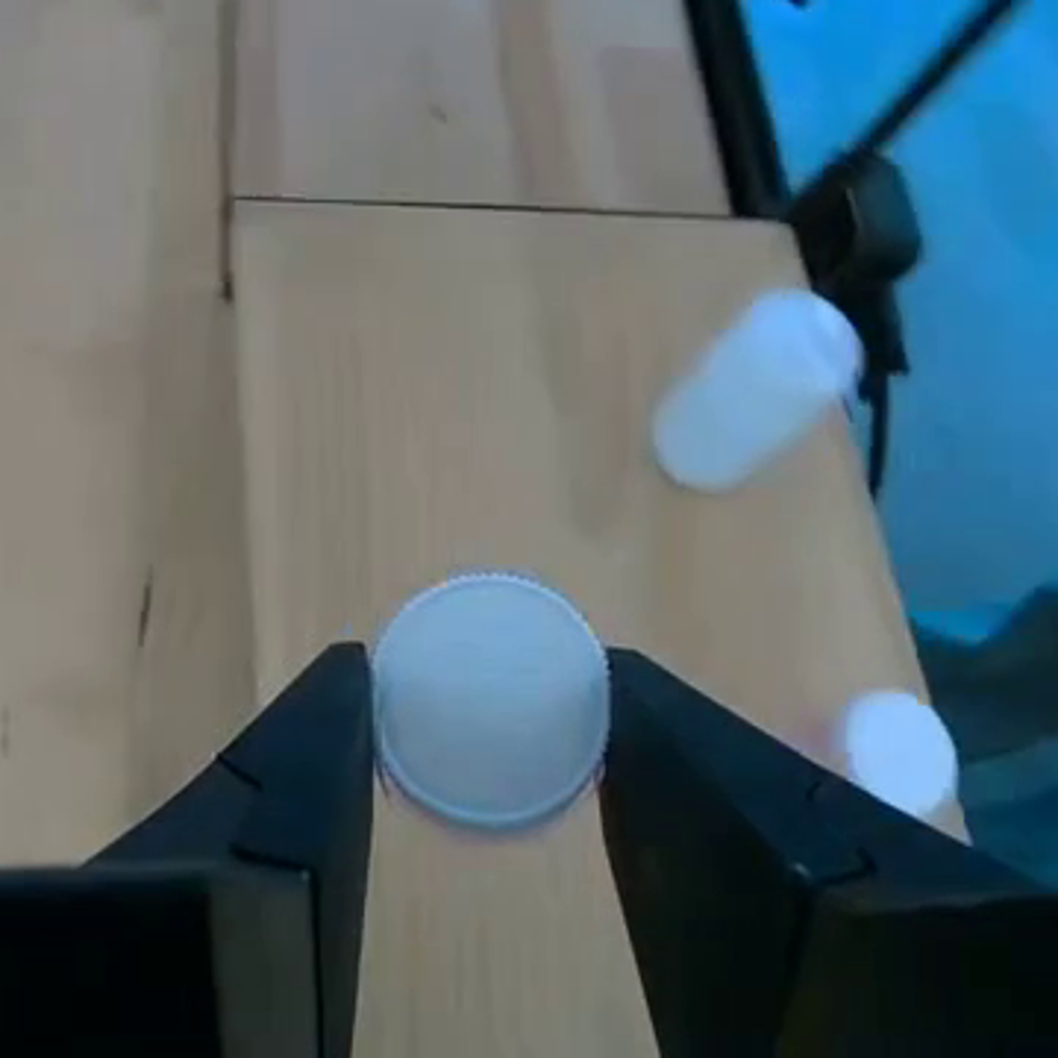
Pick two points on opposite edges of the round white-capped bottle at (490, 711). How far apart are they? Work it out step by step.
True size ≈ 2.7 cm
Edges: (490, 574), (490, 827)
Size in the image = 827 − 574 = 253 px
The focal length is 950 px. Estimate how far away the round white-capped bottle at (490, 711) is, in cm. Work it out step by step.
Depth = focal length × true size ÷ size in the image = 950 × 2.7 ÷ 253 = 10.1 cm
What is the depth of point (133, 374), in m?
0.321
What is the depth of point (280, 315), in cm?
28.6
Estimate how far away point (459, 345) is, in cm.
29.5
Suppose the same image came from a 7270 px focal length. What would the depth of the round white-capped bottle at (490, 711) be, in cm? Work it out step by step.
Depth = focal length × true size ÷ size in the image = 7270 × 2.7 ÷ 253 = 77.6 cm
